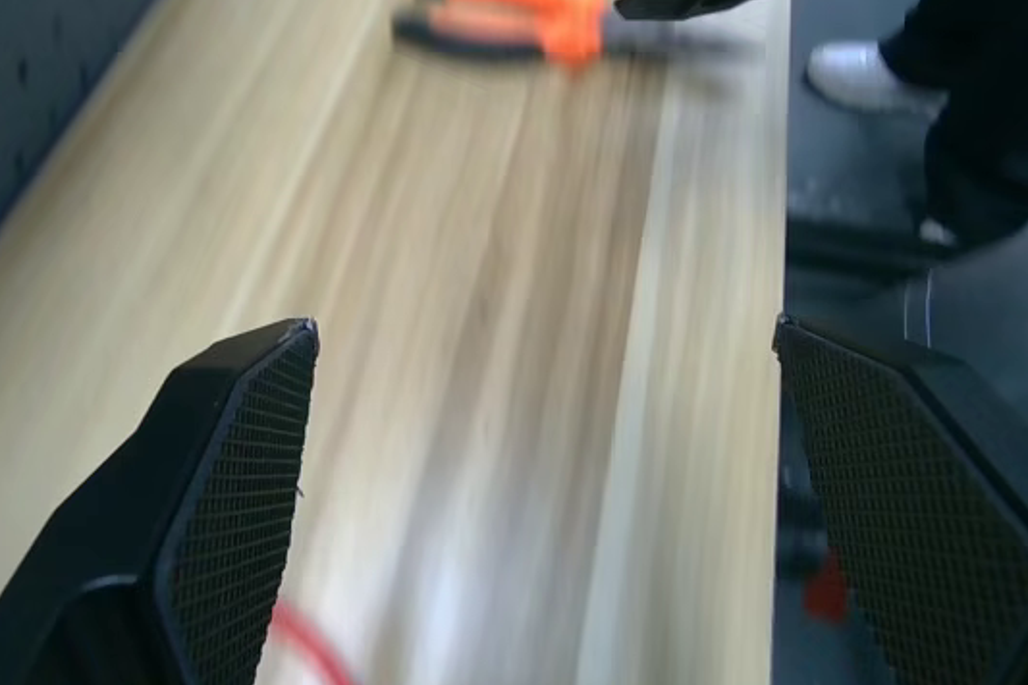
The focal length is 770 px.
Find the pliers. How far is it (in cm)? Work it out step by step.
Position in the image: (562, 22)
Edge pixels: (442, 1), (731, 50)
Size in pixels = √((731 − 442)² + (50 − 1)²) = 293 px
Actual size ≈ 13.4 cm
Distance = focal length × actual size / size in pixels = 770 × 13.4 / 293 = 35.2 cm
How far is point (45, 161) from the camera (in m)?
0.294
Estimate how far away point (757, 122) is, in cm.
32.2
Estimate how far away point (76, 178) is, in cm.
28.9
